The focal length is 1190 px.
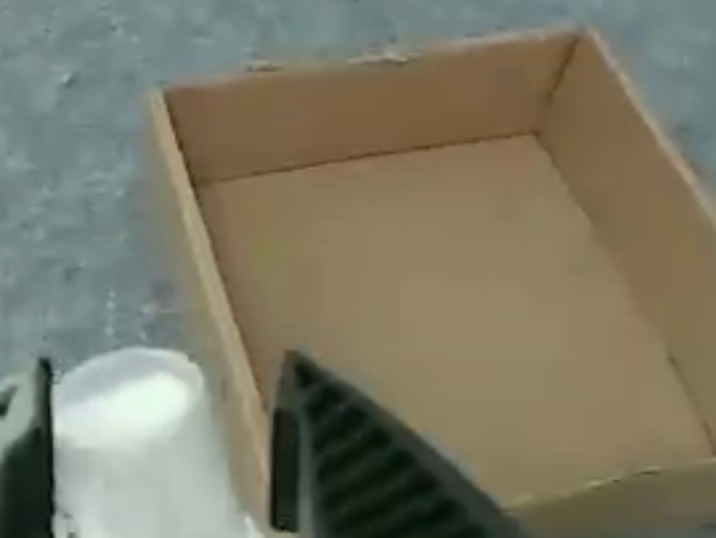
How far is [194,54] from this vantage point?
0.400 m

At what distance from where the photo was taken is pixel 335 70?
353 millimetres

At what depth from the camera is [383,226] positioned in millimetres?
370

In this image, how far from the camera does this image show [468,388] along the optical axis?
345 millimetres

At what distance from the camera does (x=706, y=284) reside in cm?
34.5

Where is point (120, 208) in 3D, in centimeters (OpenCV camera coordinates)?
(-7.3, -1.9, 36.4)

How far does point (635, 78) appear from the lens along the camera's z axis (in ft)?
1.364

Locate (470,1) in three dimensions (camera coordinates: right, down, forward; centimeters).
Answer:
(3.9, -9.4, 42.8)

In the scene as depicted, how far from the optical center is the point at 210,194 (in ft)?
1.207

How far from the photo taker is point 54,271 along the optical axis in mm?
349

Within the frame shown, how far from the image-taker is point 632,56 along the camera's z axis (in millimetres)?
420

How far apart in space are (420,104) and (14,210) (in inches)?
5.10

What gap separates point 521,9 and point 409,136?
0.079 meters

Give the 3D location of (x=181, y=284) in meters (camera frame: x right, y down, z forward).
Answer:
(-0.051, 0.005, 0.345)

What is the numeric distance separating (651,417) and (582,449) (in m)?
0.023

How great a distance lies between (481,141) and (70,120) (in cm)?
13.3

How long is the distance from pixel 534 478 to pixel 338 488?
0.779 ft

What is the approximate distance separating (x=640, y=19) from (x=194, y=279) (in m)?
0.199
